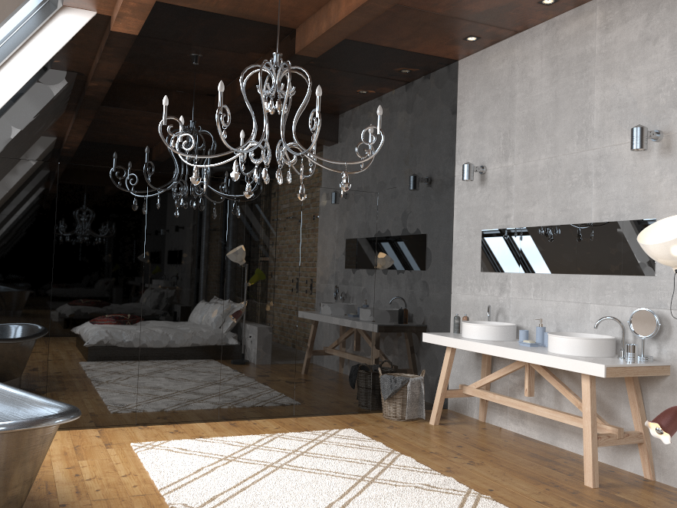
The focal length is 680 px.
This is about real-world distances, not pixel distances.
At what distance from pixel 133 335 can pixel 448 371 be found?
2585 mm

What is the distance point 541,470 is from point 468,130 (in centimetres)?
319

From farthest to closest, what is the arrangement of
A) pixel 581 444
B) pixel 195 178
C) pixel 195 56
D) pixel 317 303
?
1. pixel 317 303
2. pixel 195 56
3. pixel 581 444
4. pixel 195 178

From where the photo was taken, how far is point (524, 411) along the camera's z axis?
557cm

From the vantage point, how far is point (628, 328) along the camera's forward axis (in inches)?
184

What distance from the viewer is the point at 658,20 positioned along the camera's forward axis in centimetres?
456

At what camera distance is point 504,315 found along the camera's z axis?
5.85 m

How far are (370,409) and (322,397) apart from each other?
502 millimetres

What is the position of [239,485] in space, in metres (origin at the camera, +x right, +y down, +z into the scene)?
(-0.57, 1.34, 3.94)

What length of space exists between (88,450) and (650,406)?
12.2 feet

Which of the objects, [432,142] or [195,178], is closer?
[195,178]

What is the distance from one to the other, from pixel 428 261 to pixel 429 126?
1284 millimetres

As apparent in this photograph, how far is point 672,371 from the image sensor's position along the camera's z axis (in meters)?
4.36

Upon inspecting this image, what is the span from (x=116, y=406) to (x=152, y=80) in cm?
256

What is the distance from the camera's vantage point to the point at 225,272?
5.60m

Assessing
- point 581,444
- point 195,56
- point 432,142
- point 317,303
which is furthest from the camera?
point 432,142

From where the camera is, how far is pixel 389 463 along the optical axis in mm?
4543

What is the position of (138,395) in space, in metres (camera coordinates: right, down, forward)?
(-1.56, 1.10, 5.29)

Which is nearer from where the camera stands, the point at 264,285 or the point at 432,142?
the point at 264,285

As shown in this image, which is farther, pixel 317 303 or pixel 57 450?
pixel 317 303

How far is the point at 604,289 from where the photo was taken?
4879mm

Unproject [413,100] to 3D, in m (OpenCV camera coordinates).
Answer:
(0.71, -1.44, 6.40)

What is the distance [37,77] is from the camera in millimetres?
4995
